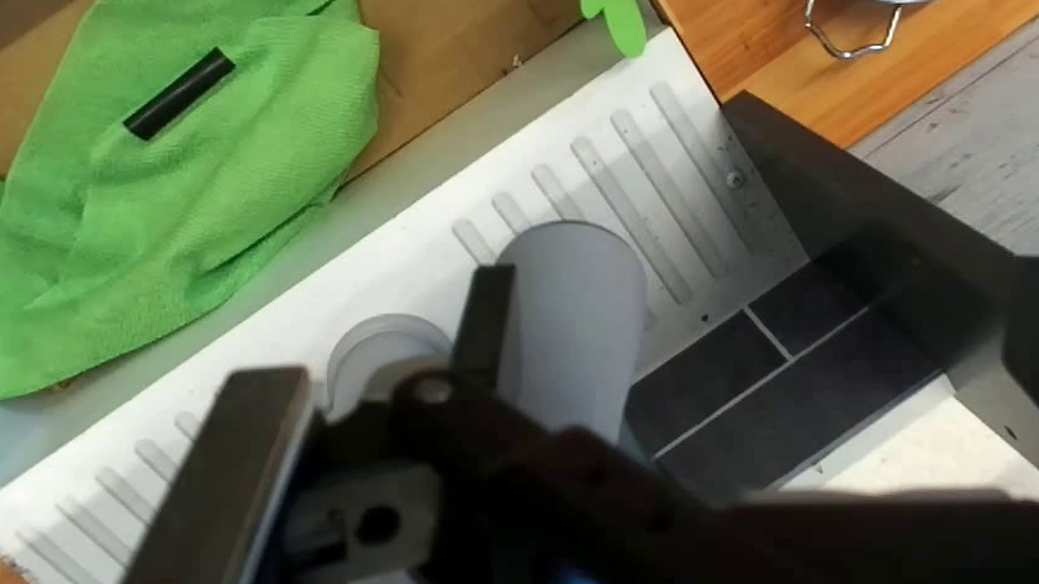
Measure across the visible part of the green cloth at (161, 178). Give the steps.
True size ≈ 11.1 cm
Opposite edges: (46, 94), (269, 257)
Size in pixels = sqrt((269 - 46)^2 + (257 - 94)^2) = 276 px
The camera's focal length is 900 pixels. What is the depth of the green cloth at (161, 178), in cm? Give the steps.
Distance = focal length * true size / size in pixels = 900 * 11.1 / 276 = 36.2 cm
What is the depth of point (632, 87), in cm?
33.4
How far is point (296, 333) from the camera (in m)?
0.328
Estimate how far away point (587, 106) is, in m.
0.332
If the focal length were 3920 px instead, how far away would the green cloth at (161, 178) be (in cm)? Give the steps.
Distance = focal length * true size / size in pixels = 3920 * 11.1 / 276 = 157.7 cm
